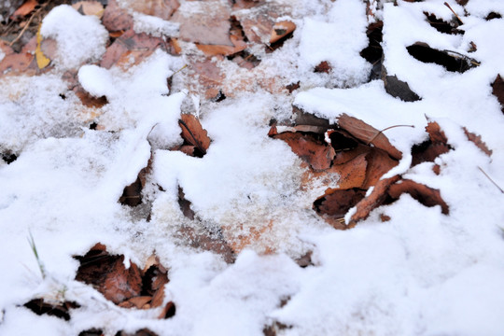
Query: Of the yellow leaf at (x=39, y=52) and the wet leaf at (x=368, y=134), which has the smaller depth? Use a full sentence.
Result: Of the wet leaf at (x=368, y=134) and the yellow leaf at (x=39, y=52), the one nearer the lens is the wet leaf.
